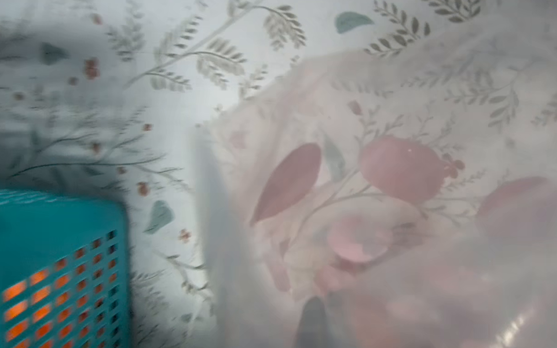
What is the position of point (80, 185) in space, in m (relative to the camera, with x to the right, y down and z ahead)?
(-0.166, 0.007, 0.299)

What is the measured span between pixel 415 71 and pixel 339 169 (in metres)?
0.072

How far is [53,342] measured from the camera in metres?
0.226

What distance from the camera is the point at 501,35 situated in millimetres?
140

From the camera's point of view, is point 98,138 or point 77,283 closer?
point 77,283

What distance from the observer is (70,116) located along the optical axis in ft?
0.951

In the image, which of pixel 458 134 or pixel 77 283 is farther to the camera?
pixel 77 283

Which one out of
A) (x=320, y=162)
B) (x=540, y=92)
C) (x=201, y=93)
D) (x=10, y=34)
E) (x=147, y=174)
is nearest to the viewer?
(x=540, y=92)

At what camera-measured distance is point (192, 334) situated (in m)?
0.272

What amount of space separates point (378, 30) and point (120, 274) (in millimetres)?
260

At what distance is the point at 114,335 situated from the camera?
27.9 centimetres

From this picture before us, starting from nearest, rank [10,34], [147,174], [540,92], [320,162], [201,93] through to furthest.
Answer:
[540,92], [320,162], [201,93], [147,174], [10,34]

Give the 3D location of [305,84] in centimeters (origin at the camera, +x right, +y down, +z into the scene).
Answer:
(1.8, -5.4, 19.2)

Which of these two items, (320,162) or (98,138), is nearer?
(320,162)

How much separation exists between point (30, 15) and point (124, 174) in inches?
6.14

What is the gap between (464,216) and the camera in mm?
162

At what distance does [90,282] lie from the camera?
0.249 m

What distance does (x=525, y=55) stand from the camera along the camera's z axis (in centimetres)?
13.7

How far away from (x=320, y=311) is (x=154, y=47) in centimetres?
22.1

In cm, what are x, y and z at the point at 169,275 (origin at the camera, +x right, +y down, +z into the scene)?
(-8.4, 7.4, 27.2)

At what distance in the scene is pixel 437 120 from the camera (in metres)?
0.161

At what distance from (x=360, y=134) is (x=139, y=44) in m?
0.180

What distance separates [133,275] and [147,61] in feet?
0.539
